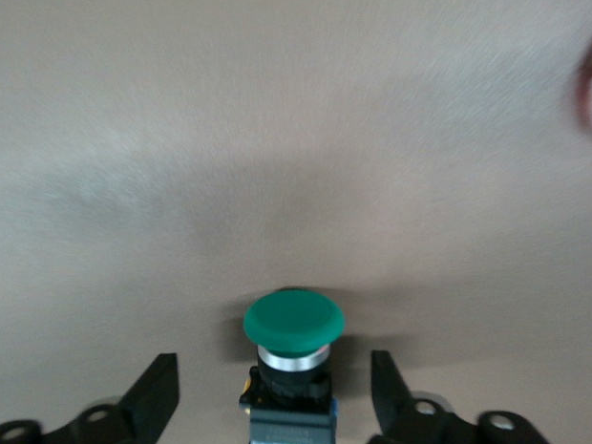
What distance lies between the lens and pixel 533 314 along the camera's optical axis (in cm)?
15.2

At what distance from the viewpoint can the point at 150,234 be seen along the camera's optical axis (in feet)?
0.527

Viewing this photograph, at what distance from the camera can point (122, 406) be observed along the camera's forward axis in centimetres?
11.5

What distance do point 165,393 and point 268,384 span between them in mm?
40

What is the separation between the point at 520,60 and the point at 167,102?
133mm

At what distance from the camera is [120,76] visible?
147 mm

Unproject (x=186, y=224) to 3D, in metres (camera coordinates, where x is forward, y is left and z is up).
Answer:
(0.158, 0.047, -0.001)

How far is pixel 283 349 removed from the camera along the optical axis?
0.134 meters

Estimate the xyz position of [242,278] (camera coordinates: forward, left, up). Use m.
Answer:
(0.161, 0.023, -0.025)

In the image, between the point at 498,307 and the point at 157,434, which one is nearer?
the point at 157,434

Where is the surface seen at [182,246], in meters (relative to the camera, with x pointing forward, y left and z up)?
(0.160, 0.049, -0.011)

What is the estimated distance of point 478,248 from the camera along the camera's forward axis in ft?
0.485

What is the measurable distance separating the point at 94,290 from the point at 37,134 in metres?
0.072

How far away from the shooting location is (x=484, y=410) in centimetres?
16.4

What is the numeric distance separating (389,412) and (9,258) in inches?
6.95

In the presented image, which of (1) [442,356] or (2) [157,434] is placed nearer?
(2) [157,434]

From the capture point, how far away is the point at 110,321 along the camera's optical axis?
0.565 ft

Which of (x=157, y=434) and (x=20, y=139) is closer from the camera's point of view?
(x=157, y=434)

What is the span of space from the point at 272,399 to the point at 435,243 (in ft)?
0.298

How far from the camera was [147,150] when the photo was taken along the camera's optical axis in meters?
0.152

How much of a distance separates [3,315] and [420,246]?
0.196m
